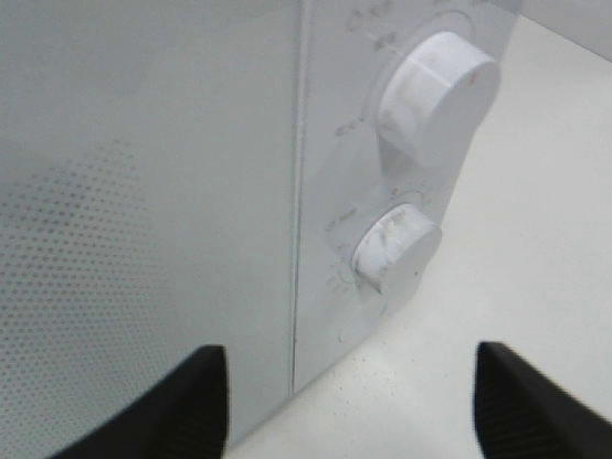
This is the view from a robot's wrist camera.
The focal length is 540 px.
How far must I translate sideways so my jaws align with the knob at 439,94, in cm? Maybe 3 cm to the right.
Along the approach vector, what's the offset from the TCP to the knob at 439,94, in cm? Approximately 7 cm.
